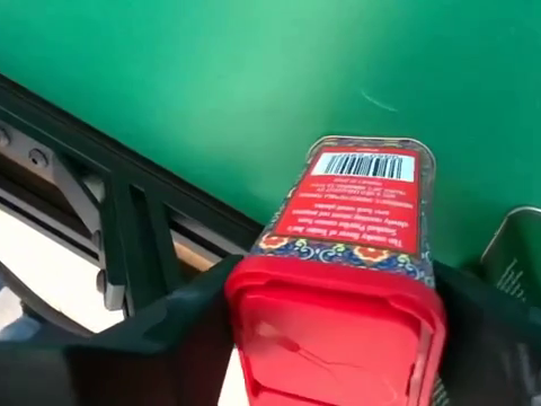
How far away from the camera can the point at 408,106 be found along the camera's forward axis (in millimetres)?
129

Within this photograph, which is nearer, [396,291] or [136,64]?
[396,291]

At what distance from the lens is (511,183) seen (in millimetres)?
131

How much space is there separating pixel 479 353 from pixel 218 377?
57mm

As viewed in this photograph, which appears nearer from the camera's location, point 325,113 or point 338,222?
point 338,222

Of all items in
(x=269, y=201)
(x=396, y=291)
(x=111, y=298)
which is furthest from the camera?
(x=269, y=201)

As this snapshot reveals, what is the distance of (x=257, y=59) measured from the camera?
0.454 feet

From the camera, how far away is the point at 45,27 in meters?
0.162

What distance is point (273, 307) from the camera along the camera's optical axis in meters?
0.077

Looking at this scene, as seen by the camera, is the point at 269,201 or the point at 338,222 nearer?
the point at 338,222

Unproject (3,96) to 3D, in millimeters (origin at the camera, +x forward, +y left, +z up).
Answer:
(177, 127, 51)

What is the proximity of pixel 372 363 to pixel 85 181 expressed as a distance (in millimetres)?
151

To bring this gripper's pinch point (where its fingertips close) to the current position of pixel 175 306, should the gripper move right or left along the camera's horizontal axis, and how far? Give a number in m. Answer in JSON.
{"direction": "left", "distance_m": 0.033}

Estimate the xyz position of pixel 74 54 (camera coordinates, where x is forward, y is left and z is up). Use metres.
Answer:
(0.165, 0.087, 0.066)

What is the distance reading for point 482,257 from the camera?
151mm

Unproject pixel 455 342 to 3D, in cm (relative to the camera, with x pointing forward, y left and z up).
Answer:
(7.3, -3.8, -2.9)

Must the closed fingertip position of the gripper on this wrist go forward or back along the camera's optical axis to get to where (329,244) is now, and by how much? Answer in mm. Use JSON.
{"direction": "back", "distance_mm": 26}

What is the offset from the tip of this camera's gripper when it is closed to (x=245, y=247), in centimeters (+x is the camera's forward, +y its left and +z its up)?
(6.2, 2.6, 0.0)

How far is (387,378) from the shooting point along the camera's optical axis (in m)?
0.078

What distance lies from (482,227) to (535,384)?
104mm

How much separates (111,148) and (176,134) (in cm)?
3.5

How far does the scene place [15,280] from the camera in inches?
11.20

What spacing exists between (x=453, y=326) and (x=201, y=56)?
128mm

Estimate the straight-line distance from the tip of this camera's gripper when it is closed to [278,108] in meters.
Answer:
0.070

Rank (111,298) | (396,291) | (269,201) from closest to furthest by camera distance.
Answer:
(396,291), (111,298), (269,201)

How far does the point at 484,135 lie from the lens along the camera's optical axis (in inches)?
4.93
